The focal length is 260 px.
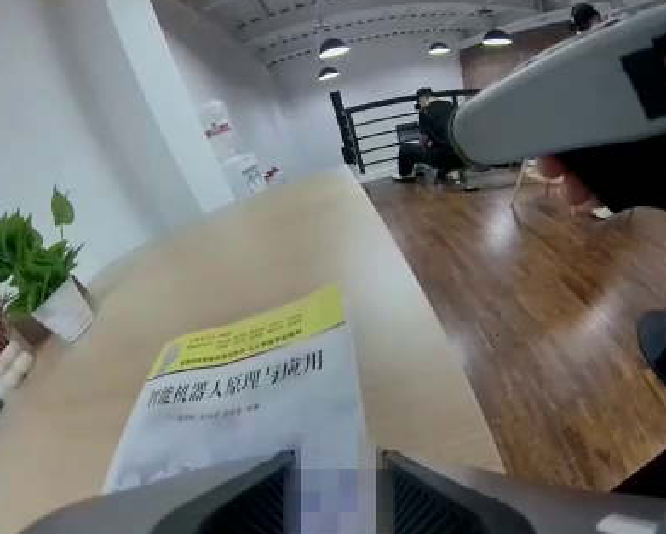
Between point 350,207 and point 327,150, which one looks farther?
point 327,150

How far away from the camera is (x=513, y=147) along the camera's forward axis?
8.2 cm

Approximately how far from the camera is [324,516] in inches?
2.93

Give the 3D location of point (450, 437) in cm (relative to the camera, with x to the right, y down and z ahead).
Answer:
(6.0, 8.3, 10.2)

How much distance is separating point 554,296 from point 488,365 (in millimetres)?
601

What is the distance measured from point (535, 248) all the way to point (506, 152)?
1812mm

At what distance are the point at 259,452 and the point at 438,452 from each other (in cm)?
9.7

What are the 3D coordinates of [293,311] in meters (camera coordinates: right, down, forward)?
(-0.033, 0.037, 0.213)

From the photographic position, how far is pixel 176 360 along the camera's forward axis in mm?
190

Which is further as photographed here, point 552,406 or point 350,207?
point 552,406

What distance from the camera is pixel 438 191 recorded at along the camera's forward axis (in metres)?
2.617

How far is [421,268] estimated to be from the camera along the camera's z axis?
1531mm

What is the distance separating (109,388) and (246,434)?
0.719ft

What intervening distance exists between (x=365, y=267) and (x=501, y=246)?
1.650m

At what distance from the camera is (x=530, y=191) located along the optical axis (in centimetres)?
217.9

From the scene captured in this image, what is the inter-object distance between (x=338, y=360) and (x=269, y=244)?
10.36 inches

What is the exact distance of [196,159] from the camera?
1427 mm

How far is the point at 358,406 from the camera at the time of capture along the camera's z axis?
0.407 ft

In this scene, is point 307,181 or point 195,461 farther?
point 307,181

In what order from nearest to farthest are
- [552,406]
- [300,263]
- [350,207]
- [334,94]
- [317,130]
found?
[300,263] → [350,207] → [552,406] → [334,94] → [317,130]

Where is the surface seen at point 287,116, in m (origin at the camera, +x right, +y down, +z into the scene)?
(-0.949, -3.200, 5.247)

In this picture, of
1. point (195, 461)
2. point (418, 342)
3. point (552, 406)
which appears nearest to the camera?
point (195, 461)

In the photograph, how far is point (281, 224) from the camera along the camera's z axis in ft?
1.471
